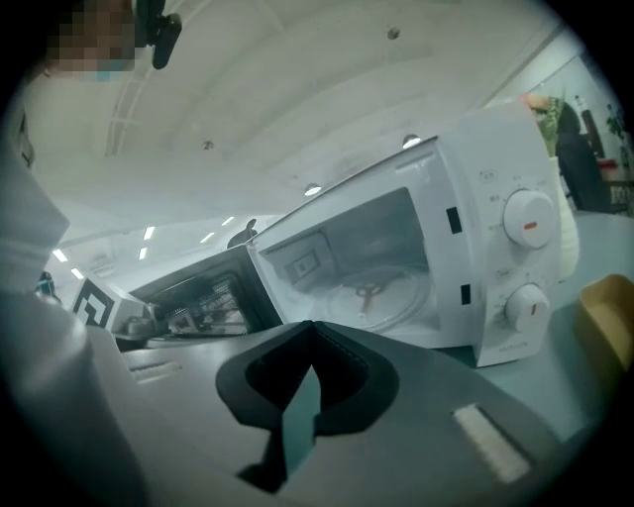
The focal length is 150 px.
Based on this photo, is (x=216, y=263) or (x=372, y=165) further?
(x=216, y=263)

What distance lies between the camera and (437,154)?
3.63 inches

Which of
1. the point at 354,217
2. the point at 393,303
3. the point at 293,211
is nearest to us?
the point at 293,211

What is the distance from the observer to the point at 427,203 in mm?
112

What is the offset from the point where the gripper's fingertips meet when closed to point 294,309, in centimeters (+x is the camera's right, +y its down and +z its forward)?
(-4.0, 8.1, 21.7)

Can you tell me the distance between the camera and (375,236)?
408 mm

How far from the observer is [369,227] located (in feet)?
1.34

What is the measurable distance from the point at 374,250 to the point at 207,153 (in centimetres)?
303.5

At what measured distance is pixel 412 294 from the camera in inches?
8.93

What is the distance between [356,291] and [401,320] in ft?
0.51

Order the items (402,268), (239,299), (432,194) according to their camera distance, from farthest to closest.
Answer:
(402,268), (239,299), (432,194)

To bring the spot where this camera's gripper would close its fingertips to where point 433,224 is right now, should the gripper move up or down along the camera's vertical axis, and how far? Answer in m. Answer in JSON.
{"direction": "up", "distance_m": 0.076}

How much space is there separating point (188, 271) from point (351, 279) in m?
0.38

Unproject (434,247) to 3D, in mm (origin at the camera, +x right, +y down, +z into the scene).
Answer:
(111, -3, 119)

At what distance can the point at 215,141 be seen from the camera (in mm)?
1898

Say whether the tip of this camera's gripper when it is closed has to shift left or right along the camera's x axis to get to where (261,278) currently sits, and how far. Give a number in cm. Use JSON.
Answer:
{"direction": "left", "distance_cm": 10.5}

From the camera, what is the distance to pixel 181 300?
0.659ft

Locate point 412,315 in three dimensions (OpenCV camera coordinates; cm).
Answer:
(13.9, 9.4, 18.3)

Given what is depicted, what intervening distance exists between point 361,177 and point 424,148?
0.07m

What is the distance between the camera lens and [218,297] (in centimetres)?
24.7

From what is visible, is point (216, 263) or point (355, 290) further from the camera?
point (355, 290)

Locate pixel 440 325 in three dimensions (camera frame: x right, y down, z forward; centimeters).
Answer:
(14.5, 8.8, 13.4)

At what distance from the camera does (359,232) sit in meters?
0.43

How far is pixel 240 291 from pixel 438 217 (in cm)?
32.3

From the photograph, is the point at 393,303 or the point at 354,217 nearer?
the point at 393,303

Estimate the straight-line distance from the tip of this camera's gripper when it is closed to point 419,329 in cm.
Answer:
15.7

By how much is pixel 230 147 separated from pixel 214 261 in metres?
2.99
